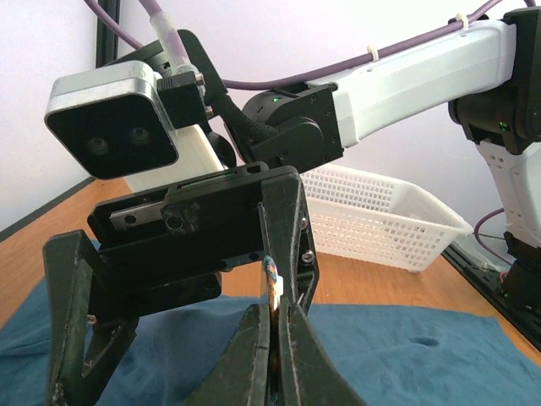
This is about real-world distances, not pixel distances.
Point (258,61) and point (507,32) are 496 mm apart.
How much farther point (527,249) is than point (390,353) from the camera: 108 mm.
From where the picture was taken, point (507,32) is about 274 mm away.
From where the picture was taken, point (435,348) is about 383 mm away.
Comparing point (258,61) with point (498,112), the nearer to the camera is point (498,112).
In this image, the depth of point (357,279) is roughly 504 mm.
